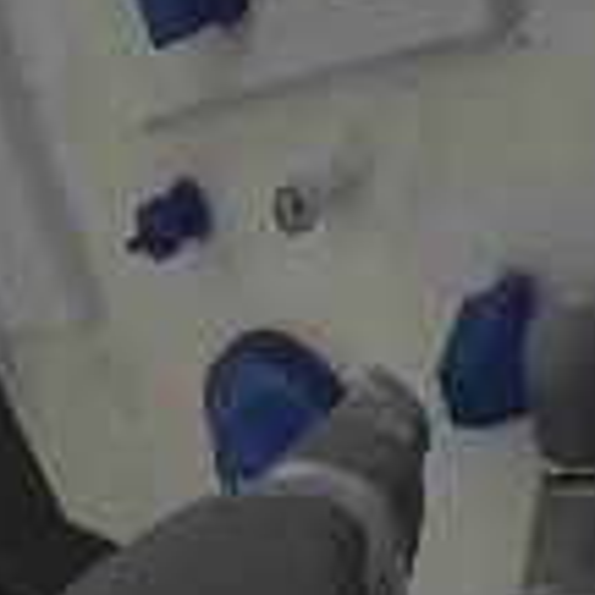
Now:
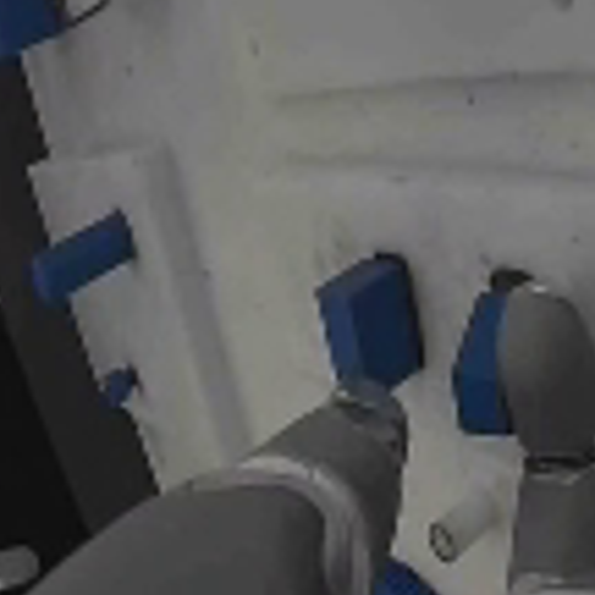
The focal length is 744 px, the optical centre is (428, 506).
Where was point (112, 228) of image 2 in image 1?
out of view
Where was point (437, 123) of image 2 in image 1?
out of view
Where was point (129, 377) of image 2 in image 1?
out of view
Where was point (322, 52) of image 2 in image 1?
out of view
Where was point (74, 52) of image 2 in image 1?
out of view
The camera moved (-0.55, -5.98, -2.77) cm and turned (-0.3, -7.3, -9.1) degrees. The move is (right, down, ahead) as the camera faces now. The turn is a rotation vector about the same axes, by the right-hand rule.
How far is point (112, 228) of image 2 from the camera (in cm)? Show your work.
Same point in image 1: out of view, so can't triangulate
Estimated depth ≈ 24.5 cm
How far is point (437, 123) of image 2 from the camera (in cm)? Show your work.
Same point in image 1: out of view, so can't triangulate
Estimated depth ≈ 13.9 cm
